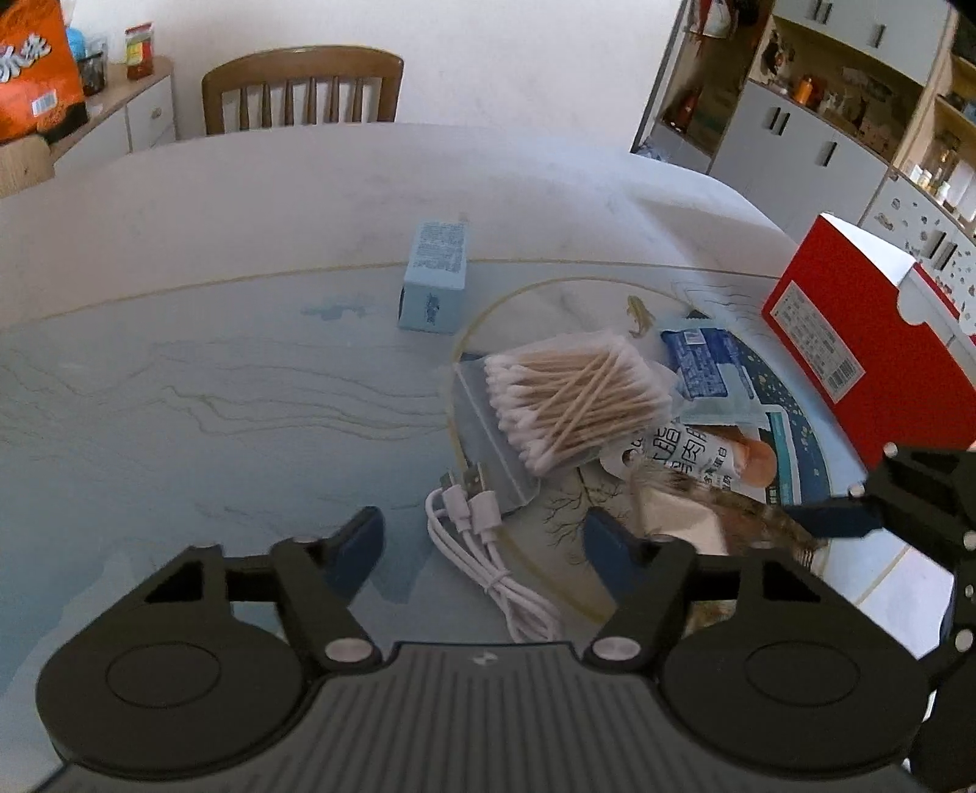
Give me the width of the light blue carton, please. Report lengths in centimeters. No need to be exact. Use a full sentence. The physical width of the light blue carton comes out to 3 cm.
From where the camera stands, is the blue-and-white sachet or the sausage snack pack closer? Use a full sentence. When the blue-and-white sachet and the sausage snack pack are compared by distance to the camera, the closer is the sausage snack pack.
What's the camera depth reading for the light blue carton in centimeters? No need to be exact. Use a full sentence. Seen from the camera, the light blue carton lies at a depth of 23 cm.
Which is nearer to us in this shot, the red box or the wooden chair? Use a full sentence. Of the red box and the wooden chair, the lower depth value goes to the red box.
